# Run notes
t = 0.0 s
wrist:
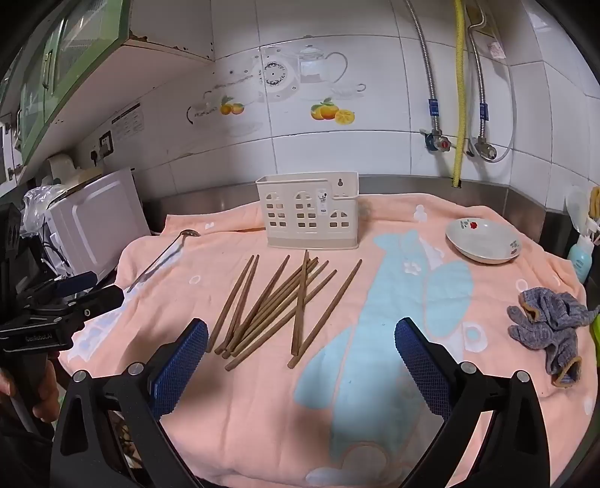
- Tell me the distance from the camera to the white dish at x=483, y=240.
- 395 millimeters
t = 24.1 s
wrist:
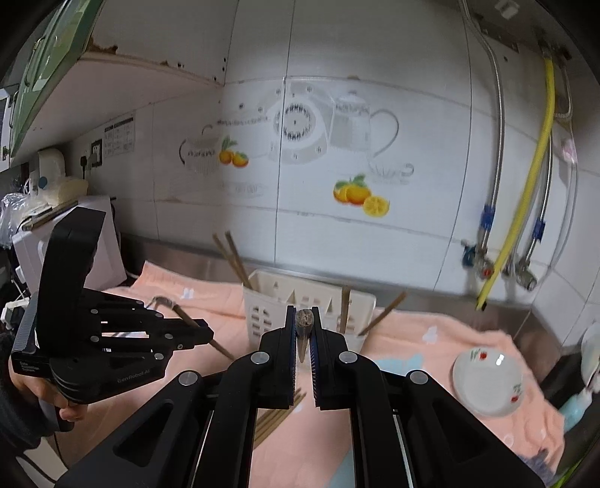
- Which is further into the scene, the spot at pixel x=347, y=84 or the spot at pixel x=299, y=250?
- the spot at pixel x=299, y=250
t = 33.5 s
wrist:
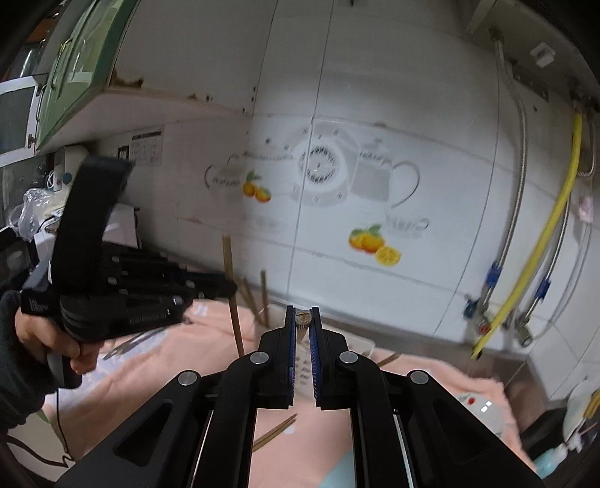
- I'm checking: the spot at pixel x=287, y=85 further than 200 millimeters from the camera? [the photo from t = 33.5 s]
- yes
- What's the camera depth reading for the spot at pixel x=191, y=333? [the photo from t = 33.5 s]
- 468 millimeters
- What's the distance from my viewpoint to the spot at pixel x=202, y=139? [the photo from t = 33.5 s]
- 435 millimeters
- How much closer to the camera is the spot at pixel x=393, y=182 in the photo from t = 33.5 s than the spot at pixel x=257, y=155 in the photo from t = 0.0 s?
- 186 millimeters
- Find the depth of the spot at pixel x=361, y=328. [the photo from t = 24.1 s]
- 344 millimeters
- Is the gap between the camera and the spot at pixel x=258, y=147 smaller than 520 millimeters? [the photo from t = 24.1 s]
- yes
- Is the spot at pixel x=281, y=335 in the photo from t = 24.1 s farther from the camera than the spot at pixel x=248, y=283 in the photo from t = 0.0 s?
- no
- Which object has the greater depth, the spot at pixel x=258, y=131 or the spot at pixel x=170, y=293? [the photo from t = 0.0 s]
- the spot at pixel x=258, y=131
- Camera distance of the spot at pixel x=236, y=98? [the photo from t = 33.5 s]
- 322 millimeters
